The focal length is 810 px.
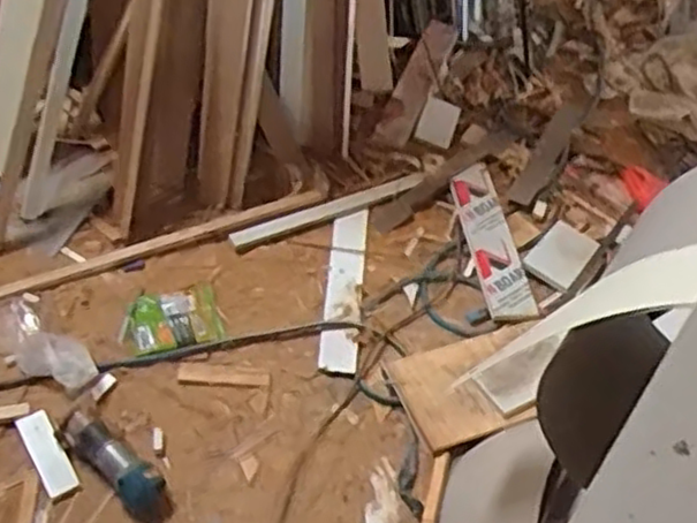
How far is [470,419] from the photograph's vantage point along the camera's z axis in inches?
65.10

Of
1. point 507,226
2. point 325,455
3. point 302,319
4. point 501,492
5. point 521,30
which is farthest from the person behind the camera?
point 521,30

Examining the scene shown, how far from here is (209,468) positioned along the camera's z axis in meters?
1.60

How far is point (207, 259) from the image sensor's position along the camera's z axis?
1.88 metres

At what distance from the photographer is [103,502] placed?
1.46m

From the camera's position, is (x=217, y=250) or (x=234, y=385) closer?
(x=234, y=385)

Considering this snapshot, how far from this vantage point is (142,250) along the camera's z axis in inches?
72.16

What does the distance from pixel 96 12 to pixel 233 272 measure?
78.9 cm

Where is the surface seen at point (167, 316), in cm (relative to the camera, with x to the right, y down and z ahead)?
(-39.7, 12.0, 178.4)

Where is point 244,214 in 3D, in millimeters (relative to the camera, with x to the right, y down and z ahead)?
(-244, -110, 1916)

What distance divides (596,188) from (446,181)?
408mm

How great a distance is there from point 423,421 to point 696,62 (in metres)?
1.64

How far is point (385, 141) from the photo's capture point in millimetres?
2201

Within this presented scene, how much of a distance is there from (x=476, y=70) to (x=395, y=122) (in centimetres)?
41.7

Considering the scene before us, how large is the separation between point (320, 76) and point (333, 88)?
46mm

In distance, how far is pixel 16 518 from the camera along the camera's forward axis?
1.44 m

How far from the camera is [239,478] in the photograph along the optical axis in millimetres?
1608

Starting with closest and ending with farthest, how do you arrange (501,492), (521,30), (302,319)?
(501,492) < (302,319) < (521,30)

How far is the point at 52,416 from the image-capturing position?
1567 mm

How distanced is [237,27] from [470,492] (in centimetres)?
126.7

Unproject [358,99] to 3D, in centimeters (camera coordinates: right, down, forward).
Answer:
(3.0, -47.0, 236.8)

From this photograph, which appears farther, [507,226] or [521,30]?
[521,30]
